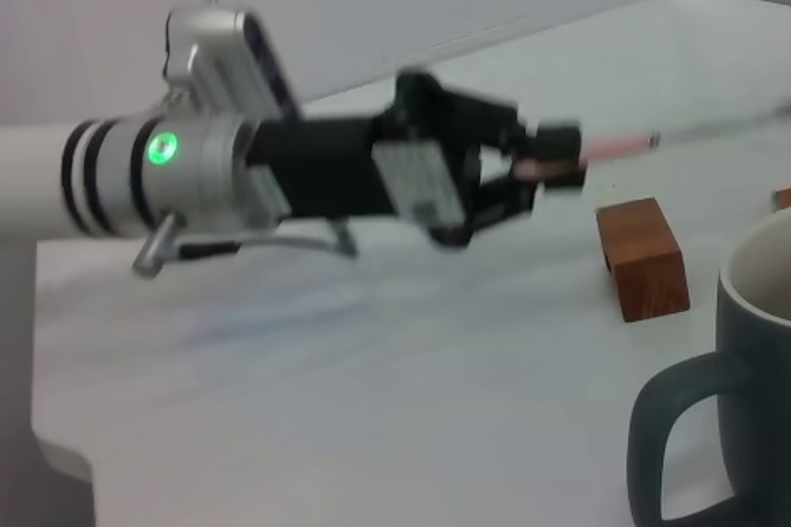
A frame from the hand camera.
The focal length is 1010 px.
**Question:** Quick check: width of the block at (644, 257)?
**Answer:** 3 cm

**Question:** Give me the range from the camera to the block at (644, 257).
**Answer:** 42 cm

